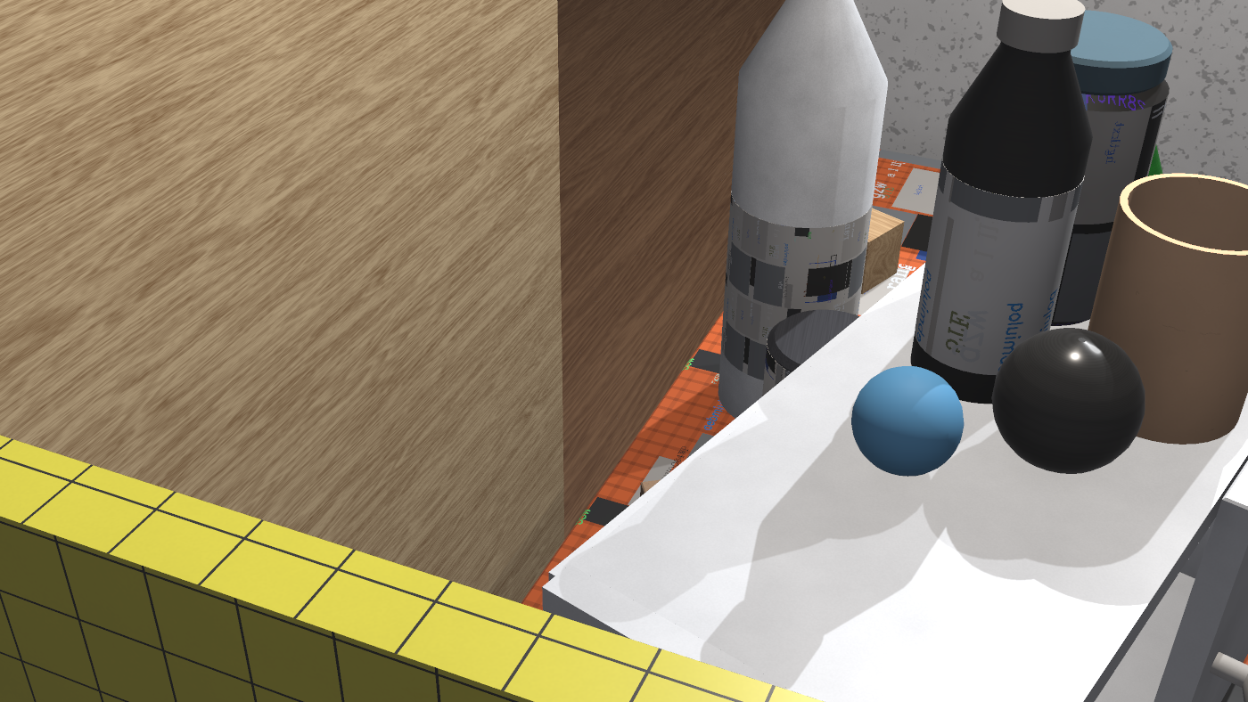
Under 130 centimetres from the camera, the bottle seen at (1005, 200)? yes
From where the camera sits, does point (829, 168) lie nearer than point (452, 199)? yes
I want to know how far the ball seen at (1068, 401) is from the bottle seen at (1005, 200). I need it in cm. 8.1 centimetres
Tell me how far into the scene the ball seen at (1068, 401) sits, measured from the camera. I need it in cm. 50.7 centimetres
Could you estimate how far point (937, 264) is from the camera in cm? 56.3 centimetres
